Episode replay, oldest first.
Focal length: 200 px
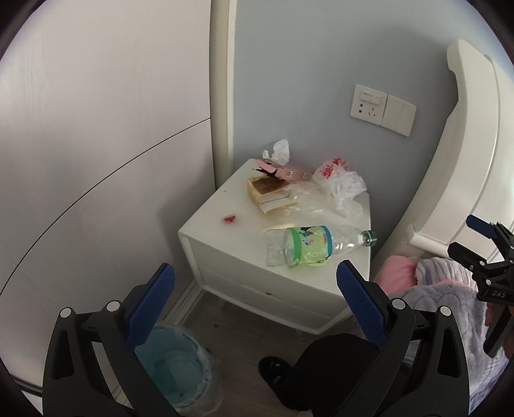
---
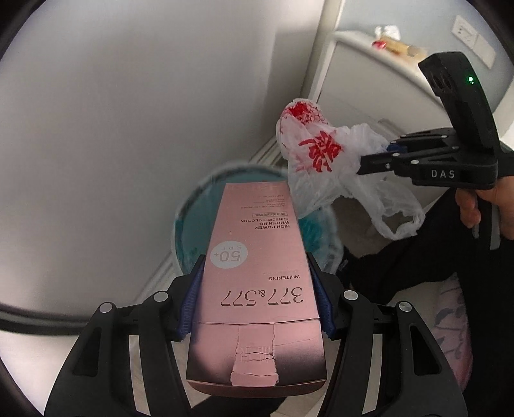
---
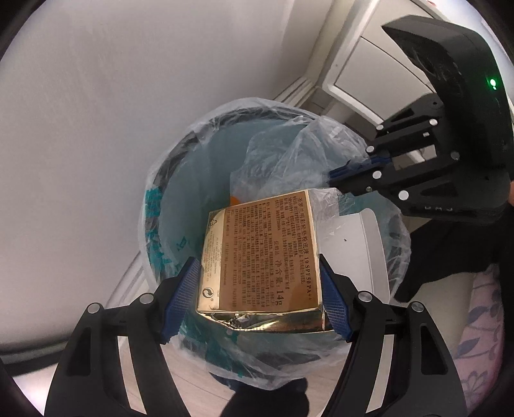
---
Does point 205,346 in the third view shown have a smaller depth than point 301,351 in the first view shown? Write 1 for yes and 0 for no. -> 1
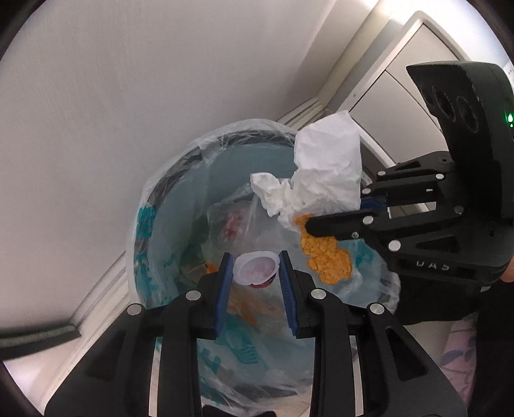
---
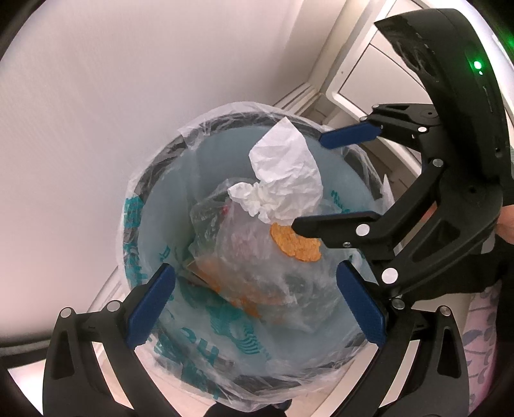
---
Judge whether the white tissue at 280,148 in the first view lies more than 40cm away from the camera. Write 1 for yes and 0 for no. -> 1
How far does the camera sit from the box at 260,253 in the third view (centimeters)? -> 11.6cm.
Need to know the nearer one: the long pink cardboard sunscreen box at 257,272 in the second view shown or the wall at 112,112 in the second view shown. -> The long pink cardboard sunscreen box.
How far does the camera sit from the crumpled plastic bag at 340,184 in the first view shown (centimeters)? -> 40.9cm.
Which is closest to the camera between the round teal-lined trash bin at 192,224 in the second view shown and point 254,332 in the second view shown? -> Point 254,332 in the second view shown.
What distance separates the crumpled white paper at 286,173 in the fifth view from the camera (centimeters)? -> 15.2cm.
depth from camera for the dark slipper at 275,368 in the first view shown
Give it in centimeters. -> 53.9cm.
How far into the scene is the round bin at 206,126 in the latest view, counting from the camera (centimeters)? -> 16.2cm.
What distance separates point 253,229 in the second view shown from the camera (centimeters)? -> 12.2cm.
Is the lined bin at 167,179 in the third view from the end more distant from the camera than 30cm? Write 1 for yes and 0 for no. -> 0
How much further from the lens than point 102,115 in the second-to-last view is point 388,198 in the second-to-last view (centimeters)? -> 4.5cm.
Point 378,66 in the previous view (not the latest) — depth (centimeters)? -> 18.7cm.
